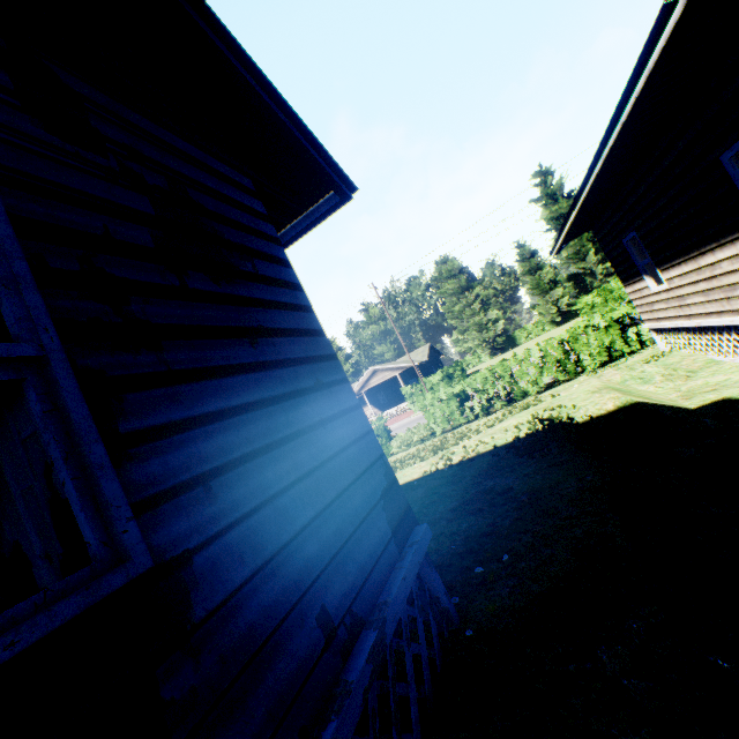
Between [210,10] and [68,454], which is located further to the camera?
[210,10]

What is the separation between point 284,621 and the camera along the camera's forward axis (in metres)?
1.58

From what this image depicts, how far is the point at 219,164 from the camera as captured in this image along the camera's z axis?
3.01 m

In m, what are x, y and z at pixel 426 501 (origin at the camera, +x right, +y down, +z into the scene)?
(0.94, 2.18, 6.09)

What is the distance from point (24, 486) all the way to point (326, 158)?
219 inches

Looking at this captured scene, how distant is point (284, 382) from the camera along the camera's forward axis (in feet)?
7.82

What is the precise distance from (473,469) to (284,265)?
502 cm

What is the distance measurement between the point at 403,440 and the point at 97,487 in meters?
16.0

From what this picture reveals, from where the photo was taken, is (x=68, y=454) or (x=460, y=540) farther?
(x=460, y=540)

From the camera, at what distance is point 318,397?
2648mm

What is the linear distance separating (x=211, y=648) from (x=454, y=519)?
408 centimetres

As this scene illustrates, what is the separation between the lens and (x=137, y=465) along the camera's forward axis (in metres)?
1.36

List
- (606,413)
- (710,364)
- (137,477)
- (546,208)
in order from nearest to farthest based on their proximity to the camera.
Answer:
(137,477)
(606,413)
(710,364)
(546,208)

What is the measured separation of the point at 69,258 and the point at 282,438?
1270mm

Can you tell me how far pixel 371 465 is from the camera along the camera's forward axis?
2854 millimetres

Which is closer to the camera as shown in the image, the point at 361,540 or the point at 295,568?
the point at 295,568

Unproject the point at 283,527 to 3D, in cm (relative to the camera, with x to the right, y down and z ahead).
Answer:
(-42, 78, 182)

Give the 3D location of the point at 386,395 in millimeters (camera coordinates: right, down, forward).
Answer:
(2277, 3533, 50250)

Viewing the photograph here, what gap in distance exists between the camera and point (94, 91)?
2105mm

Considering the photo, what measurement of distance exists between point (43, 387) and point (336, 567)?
1569mm

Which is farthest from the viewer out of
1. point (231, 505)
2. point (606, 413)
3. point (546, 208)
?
point (546, 208)

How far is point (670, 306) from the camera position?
30.2 feet

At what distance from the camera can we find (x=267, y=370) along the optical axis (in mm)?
2289
